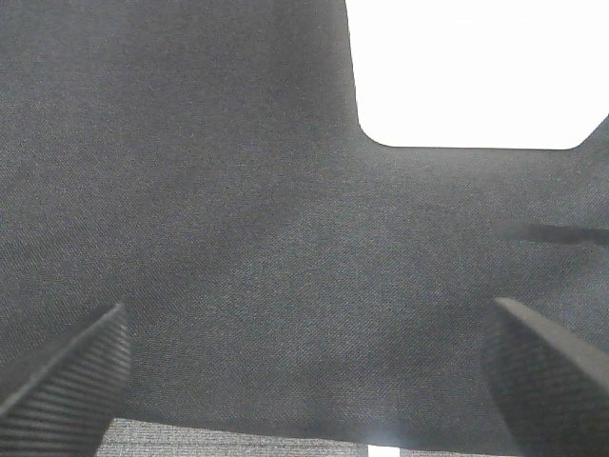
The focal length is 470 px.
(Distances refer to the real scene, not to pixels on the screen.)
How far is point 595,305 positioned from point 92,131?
0.442m

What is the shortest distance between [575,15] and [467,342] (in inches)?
9.08

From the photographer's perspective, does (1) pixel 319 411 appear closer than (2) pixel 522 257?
Yes

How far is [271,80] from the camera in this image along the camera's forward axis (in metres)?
0.484

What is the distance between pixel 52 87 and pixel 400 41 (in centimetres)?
34.1

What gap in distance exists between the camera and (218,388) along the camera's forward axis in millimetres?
318

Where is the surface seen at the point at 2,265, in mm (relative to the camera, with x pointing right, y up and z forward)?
(-229, -40, 364)

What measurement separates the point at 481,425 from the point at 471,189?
7.47 inches

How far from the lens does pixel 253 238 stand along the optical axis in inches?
15.02

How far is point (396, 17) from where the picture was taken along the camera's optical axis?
0.325 meters

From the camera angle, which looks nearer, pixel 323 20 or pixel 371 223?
pixel 371 223

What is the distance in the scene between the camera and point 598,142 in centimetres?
44.6

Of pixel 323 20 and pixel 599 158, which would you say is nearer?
pixel 599 158

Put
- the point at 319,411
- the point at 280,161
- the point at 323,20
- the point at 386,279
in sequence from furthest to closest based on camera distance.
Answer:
the point at 323,20 → the point at 280,161 → the point at 386,279 → the point at 319,411

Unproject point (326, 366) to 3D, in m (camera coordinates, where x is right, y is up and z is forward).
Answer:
(0.015, -0.106, 0.327)

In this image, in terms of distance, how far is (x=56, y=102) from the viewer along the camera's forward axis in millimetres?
460

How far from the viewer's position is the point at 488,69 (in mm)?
360

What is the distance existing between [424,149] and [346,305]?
17.2 centimetres

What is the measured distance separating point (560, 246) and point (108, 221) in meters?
0.364

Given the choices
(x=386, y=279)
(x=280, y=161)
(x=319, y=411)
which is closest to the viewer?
(x=319, y=411)

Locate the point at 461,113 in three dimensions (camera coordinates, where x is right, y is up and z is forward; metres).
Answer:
(0.131, 0.082, 0.400)

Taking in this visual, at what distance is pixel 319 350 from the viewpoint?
0.333 metres

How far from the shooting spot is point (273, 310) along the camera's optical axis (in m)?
0.348
